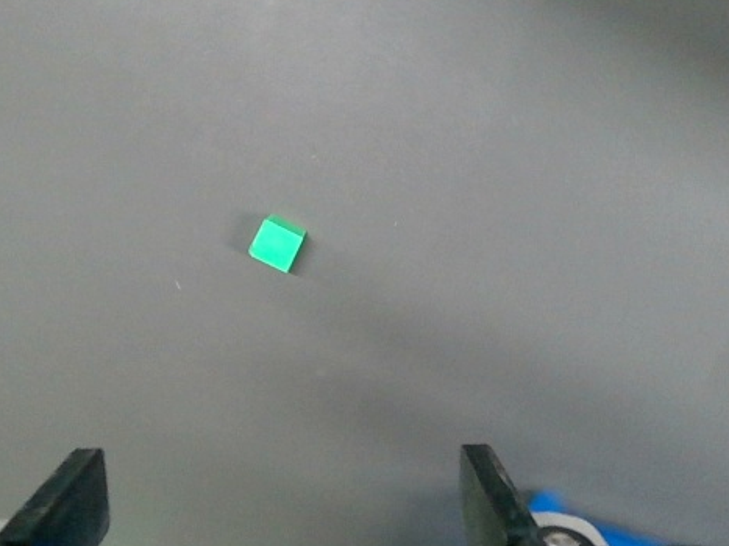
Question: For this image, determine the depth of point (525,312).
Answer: 22.6 inches

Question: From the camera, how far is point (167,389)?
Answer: 23.3 inches

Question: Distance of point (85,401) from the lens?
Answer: 23.4 inches

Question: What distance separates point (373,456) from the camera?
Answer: 24.0 inches

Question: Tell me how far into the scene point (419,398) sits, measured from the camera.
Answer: 23.4 inches

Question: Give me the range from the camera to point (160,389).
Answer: 23.3 inches

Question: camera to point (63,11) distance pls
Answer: 19.9 inches

